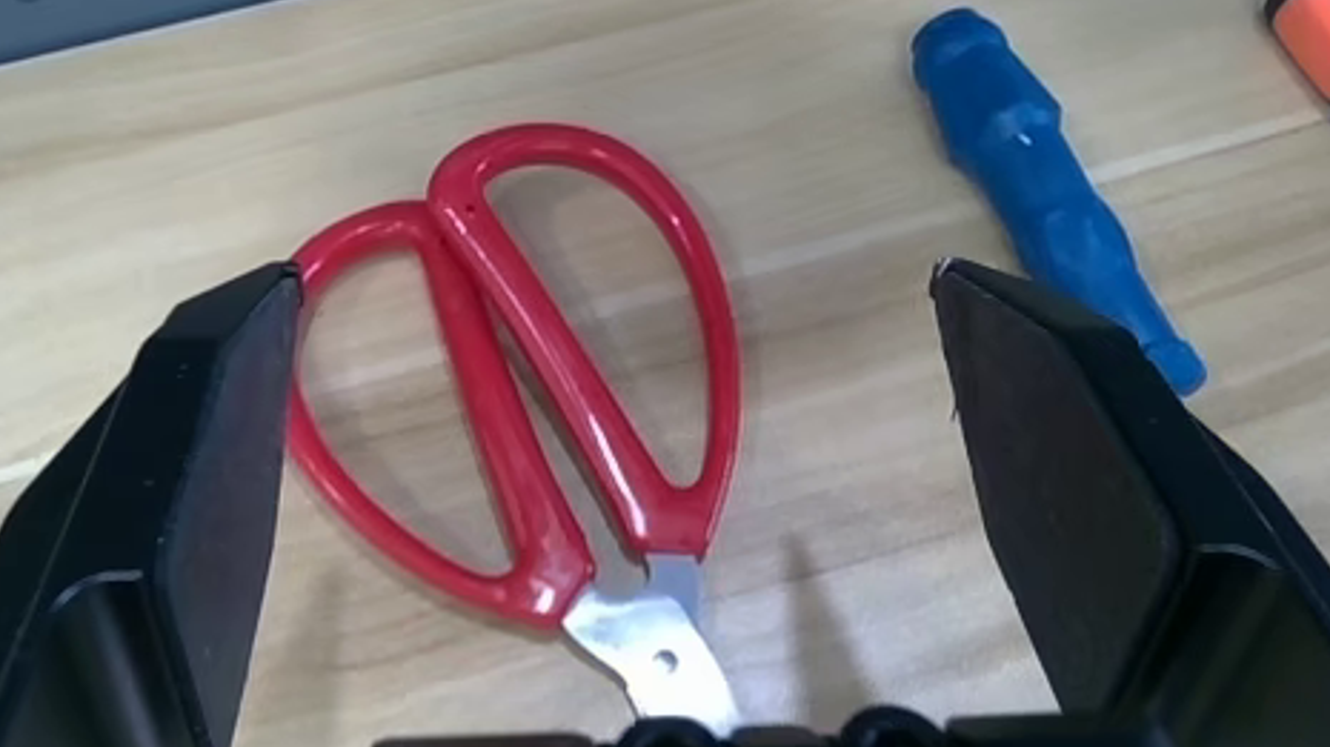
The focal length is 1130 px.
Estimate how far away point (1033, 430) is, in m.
0.11
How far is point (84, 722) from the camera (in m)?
0.08
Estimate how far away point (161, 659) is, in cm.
8.4
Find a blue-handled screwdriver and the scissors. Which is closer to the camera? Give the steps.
Blue-handled screwdriver: at (999, 113), depth ≈ 23.2 cm
Scissors: at (642, 639), depth ≈ 18.9 cm
Depths: 18.9 < 23.2
Answer: scissors
